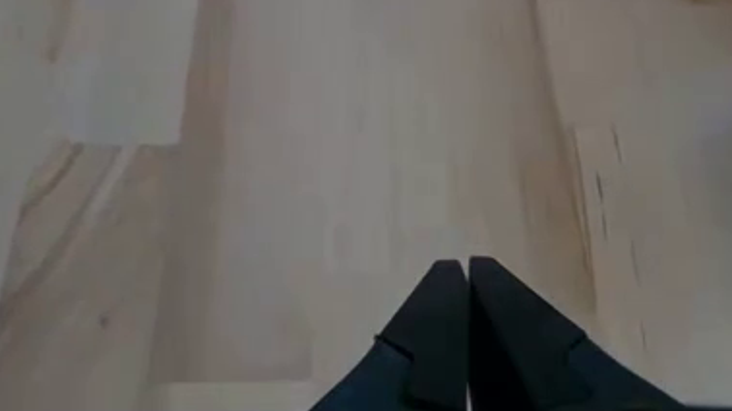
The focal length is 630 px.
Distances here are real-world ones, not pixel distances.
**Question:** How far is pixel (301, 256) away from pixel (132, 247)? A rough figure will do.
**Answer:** Best guess: 5 centimetres.

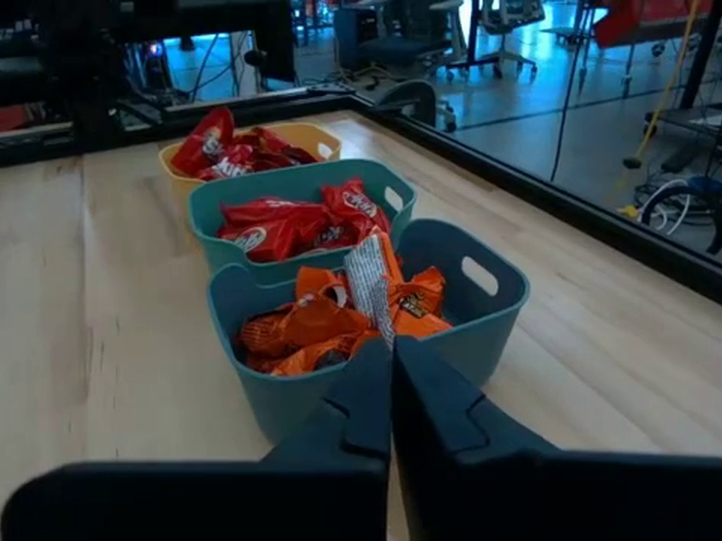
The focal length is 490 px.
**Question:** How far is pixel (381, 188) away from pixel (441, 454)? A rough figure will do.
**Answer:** Best guess: 34 centimetres.

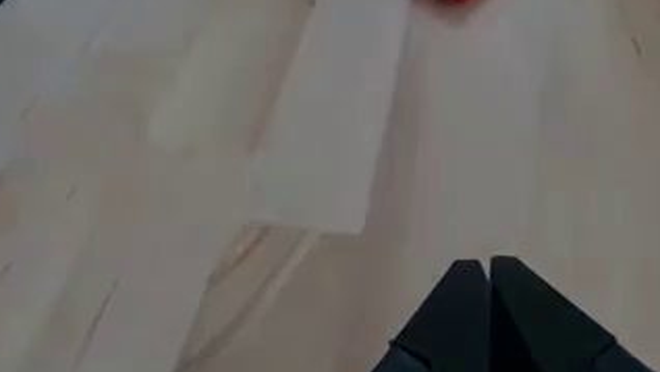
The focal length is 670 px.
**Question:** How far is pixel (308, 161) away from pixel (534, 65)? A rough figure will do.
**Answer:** Best guess: 11 centimetres.

